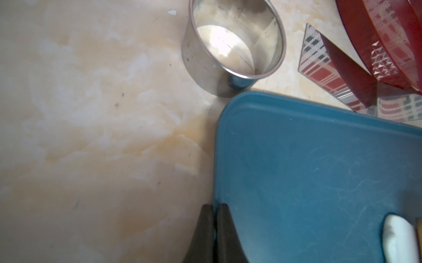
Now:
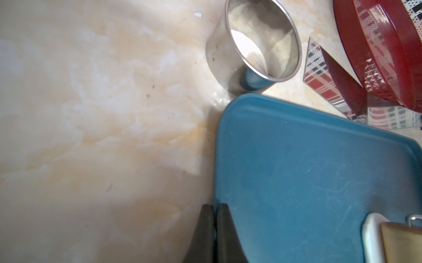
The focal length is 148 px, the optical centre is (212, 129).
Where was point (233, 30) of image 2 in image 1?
[212, 25]
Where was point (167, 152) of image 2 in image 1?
[139, 163]
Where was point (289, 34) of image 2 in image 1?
[273, 23]
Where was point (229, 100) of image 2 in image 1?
[209, 102]
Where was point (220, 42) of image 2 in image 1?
[190, 41]
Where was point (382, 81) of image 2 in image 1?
[393, 66]
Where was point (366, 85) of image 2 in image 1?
[374, 71]
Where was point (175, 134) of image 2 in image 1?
[148, 144]
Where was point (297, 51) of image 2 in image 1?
[281, 41]
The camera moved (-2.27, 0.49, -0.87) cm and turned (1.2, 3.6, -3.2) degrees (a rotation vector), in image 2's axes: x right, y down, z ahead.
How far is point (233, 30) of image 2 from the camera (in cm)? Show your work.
Same point in image 1: (212, 25)
Lens distortion: small, but non-square pixels can throw off triangulation
Depth by eye ≈ 14.1 cm
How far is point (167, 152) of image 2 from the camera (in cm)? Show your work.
Same point in image 1: (139, 163)
Lens distortion: small
With the camera's turn undone = (139, 163) rotated by (-1.2, -3.6, 3.2) degrees = (125, 163)
Parallax in x = 125 - 167 = -42 px
Pixels from centre = 125 - 212 = -87 px
Depth = (focal length * move right - pixels from centre * move ahead) / parallax = (148 * (-2.27) - (-87) * (-0.87)) / (-42) = (-335.96 - 75.69) / (-42) = -411.65 / (-42) = 9.8 cm
